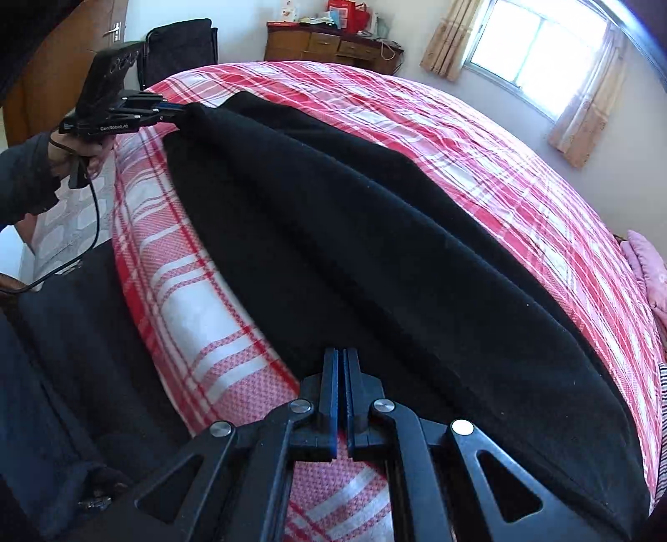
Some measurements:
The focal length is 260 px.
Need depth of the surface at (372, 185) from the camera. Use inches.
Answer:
5.9
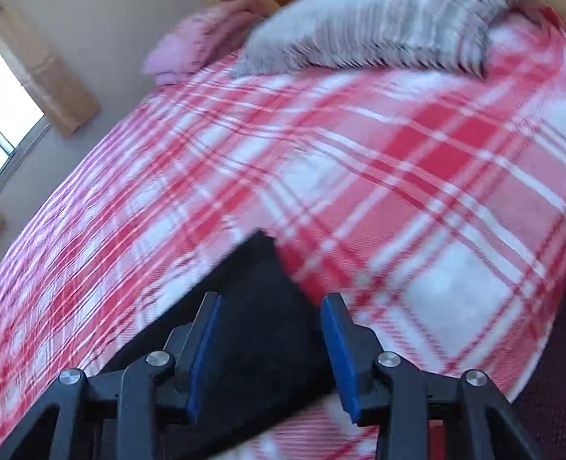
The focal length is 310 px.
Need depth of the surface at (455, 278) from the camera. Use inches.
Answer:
5.2
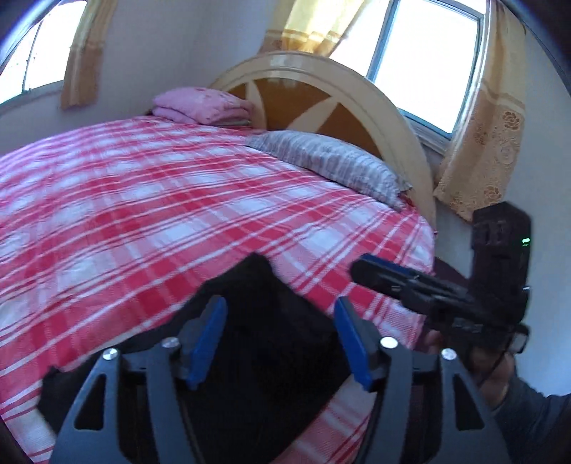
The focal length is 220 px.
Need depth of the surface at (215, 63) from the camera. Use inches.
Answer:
50.7
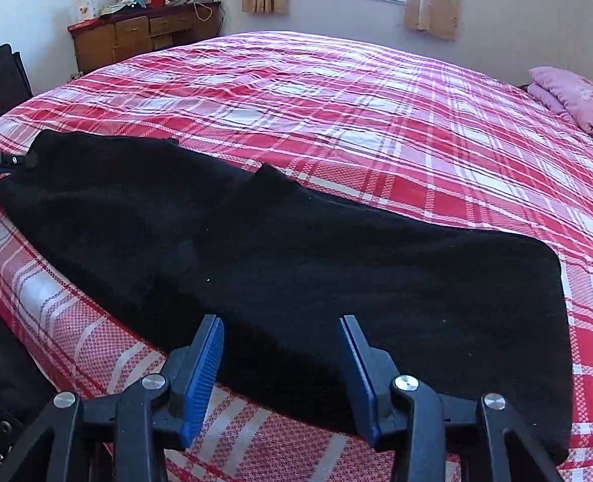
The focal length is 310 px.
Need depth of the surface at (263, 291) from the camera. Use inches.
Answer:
6.6
